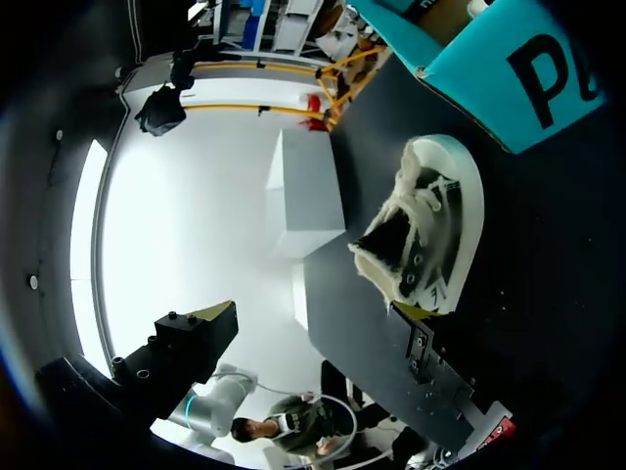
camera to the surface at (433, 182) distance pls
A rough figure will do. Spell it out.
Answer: One hundred sixty-nine millimetres.
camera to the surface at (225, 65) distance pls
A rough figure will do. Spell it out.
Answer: One thousand three hundred one millimetres.
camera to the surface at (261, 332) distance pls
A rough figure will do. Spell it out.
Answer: One thousand four hundred ninety-five millimetres.
